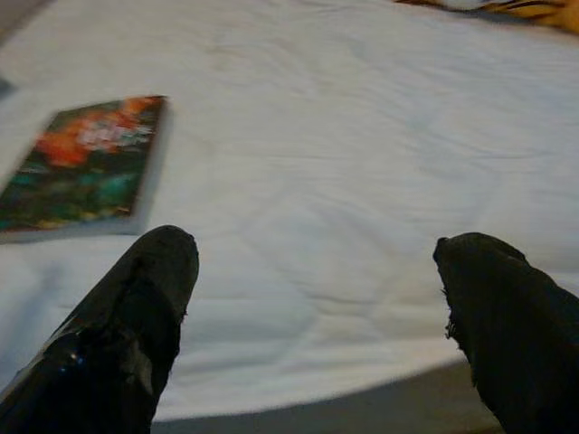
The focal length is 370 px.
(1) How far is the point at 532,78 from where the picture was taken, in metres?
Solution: 0.453 m
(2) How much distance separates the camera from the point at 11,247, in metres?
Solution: 0.311 m
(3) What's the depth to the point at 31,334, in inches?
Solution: 10.8 in
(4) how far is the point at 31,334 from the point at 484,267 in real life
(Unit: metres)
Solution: 0.315 m
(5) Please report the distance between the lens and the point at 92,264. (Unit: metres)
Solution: 0.298 m
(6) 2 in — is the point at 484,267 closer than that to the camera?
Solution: No
